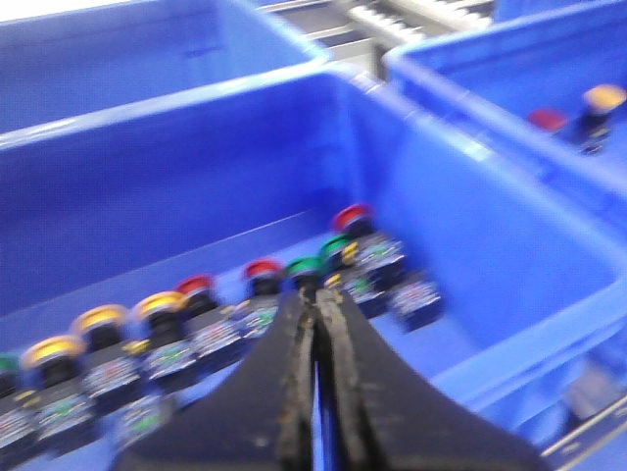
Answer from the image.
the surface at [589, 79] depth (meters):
0.640
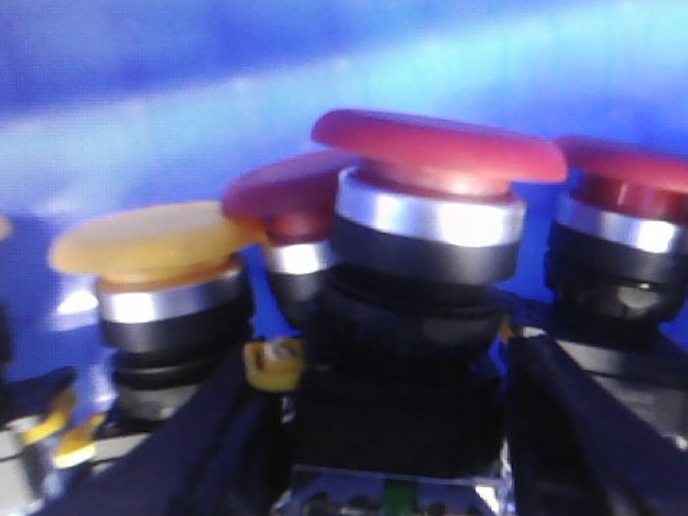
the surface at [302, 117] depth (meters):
0.162
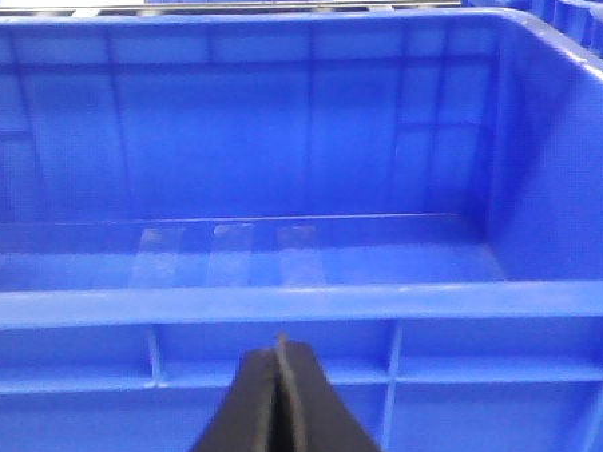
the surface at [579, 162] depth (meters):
0.364
